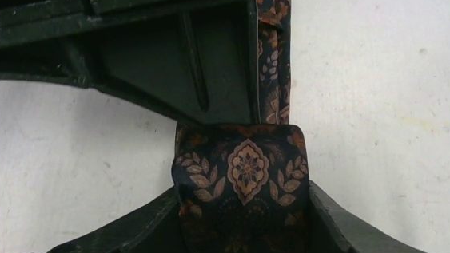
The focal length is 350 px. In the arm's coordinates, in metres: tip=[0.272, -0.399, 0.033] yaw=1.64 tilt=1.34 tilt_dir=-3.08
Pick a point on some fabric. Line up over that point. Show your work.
Fabric: pixel (240, 163)
Spot straight below the gripper: (249, 186)
Error right in the image: about -0.004 m
Error up in the image: about -0.002 m
Image right, in the arm's axes = (cos(yaw), sin(yaw)) = (cos(1.64), sin(1.64)) = (-0.069, 0.998)
Image up, in the arm's axes = (-sin(yaw), cos(yaw)) = (-0.998, -0.069)
Move = error right * image right + error up * image up = -0.004 * (-0.069, 0.998) + (-0.002) * (-0.998, -0.069) = (0.002, -0.004) m
Goal = tip + move = (0.272, -0.399) + (0.002, -0.004) = (0.274, -0.403) m
Distance to move = sqrt(0.002^2 + (-0.004)^2) = 0.004 m
Lined up to begin with (within 0.02 m)? 0.004 < 0.02, so yes
